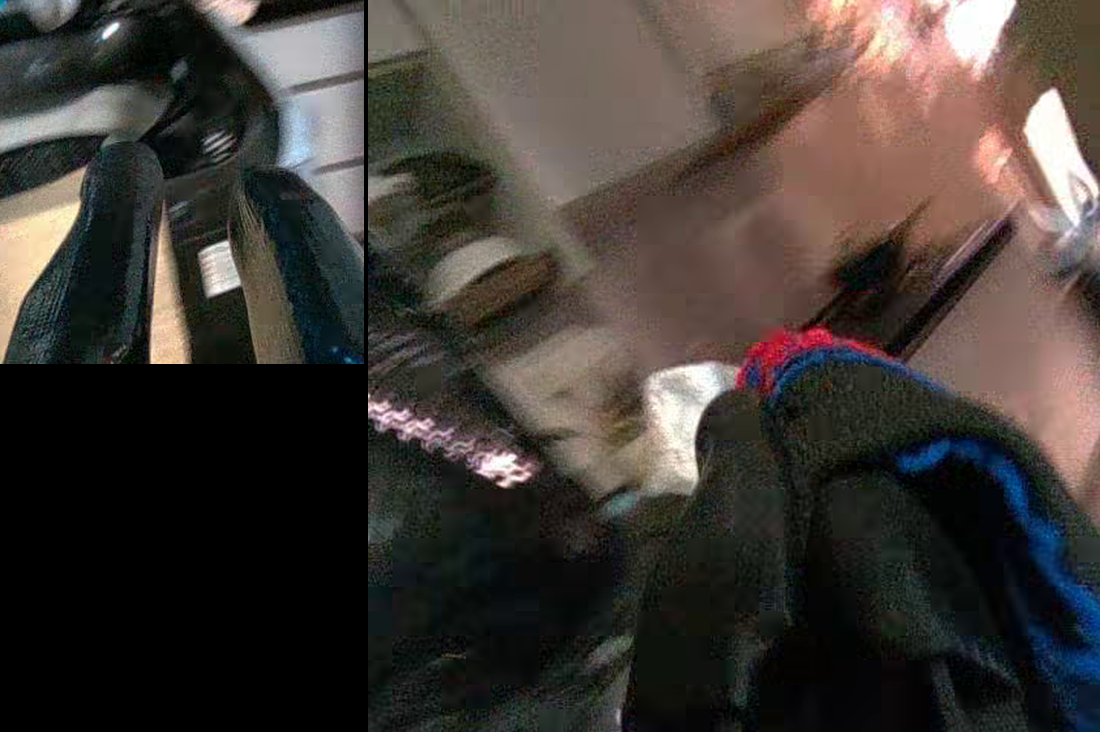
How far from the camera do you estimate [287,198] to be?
85 millimetres

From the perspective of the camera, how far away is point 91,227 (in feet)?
0.237

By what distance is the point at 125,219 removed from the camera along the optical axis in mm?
74

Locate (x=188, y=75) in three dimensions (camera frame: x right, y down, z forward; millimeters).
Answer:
(5, -108, 523)

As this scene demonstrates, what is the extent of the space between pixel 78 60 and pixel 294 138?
0.391 meters

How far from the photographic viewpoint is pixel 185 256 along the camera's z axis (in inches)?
15.13

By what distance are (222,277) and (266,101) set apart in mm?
136

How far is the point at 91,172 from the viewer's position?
87 millimetres

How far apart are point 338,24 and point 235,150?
62.5 cm

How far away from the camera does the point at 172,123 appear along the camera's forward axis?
47.5cm

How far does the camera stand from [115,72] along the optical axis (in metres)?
0.698

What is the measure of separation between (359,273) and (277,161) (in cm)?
31.5

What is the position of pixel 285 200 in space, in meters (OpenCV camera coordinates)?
(0.016, 0.003, 0.085)

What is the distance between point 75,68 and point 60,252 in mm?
658

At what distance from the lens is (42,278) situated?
6.8 centimetres

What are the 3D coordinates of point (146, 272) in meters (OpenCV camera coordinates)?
(-0.005, 0.011, 0.069)

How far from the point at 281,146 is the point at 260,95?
49 mm

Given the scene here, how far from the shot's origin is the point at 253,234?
89mm
